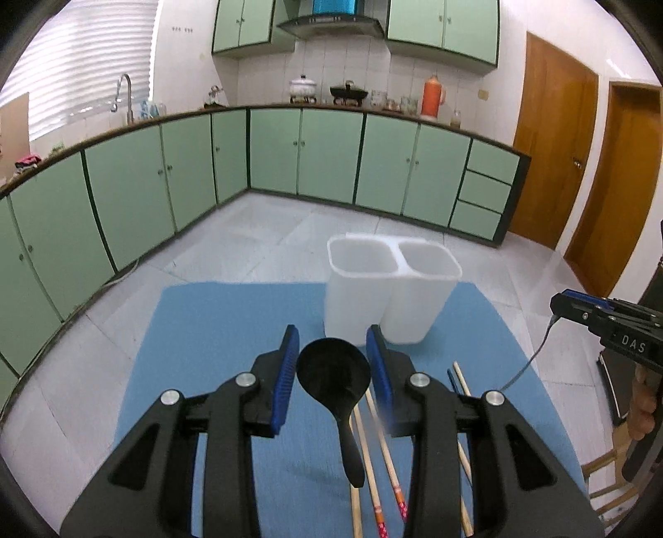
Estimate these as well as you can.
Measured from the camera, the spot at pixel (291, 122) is 5.4 feet away.
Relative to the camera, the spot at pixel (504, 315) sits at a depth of 3.7 feet.
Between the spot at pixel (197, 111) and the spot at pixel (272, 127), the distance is 2.1 feet.
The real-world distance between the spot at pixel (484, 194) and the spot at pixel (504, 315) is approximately 2.9 feet.
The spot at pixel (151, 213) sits 3.8 feet from the camera.
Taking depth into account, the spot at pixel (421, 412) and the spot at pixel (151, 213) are 5.1 feet apart.
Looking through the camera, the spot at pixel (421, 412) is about 0.2 feet away.
